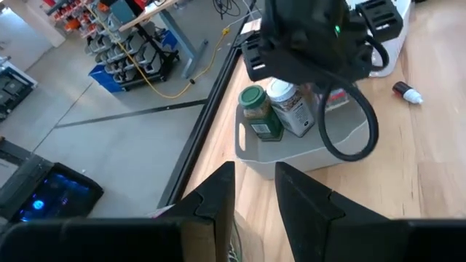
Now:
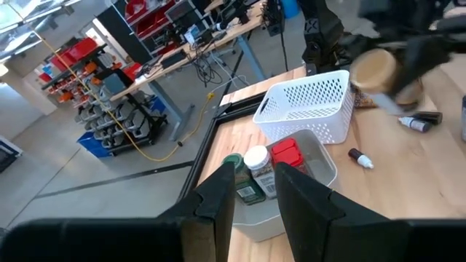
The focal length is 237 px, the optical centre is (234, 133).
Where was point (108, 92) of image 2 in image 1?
[117, 21]
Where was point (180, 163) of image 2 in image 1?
[193, 101]
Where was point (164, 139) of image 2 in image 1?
[176, 76]
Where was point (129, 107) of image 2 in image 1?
[139, 39]
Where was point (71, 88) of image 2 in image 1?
[77, 15]
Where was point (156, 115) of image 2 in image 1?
[168, 50]
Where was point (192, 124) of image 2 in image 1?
[205, 61]
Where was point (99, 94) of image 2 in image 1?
[107, 23]
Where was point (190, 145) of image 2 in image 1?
[203, 83]
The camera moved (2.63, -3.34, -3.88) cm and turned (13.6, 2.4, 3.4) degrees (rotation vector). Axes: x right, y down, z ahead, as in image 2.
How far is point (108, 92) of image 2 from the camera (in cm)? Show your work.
Same point in image 1: (117, 21)
Lens distortion: small
With the camera's turn undone = (117, 21) rotated by (-13.6, -2.4, -3.4) degrees = (109, 89)
Shift in y = 89 − 92 = -3 px, too small to triangulate
Depth ≈ 259.8 cm
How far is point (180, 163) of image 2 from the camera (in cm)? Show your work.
Same point in image 1: (193, 101)
Lens distortion: small
With the camera's turn undone = (193, 101) rotated by (-13.6, -2.4, -3.4) degrees = (183, 160)
Shift in x = 183 − 180 = 3 px, too small to triangulate
Depth ≈ 240.3 cm
